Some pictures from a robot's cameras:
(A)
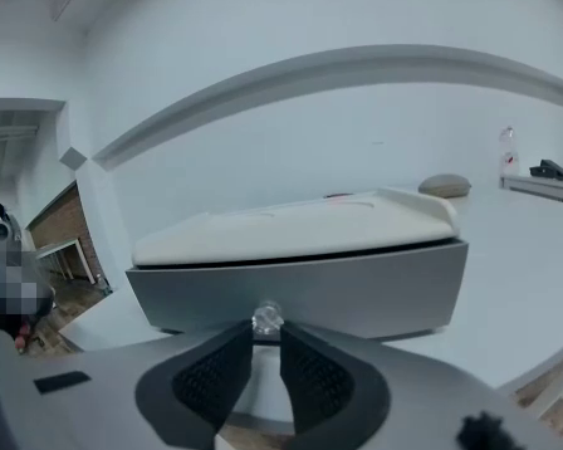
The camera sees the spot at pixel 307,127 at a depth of 93.5 centimeters.
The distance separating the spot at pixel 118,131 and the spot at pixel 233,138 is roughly 91.2 centimeters.
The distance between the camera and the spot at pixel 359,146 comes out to 91.6 centimeters.
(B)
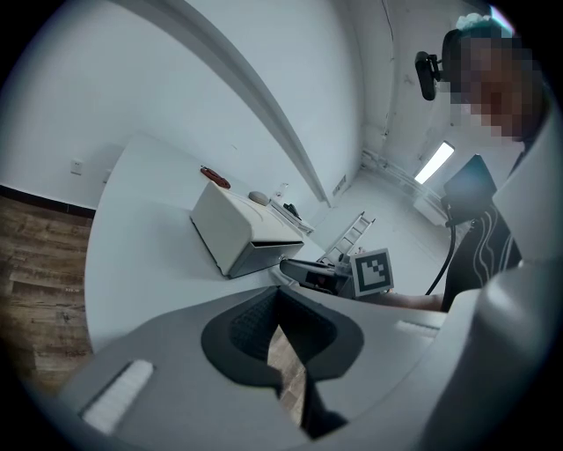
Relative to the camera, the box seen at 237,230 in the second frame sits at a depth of 16.1 centimeters.
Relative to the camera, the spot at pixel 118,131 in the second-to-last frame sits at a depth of 101.5 centimeters.
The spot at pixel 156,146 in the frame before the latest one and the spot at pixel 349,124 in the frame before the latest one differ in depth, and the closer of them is the spot at pixel 349,124 in the frame before the latest one.
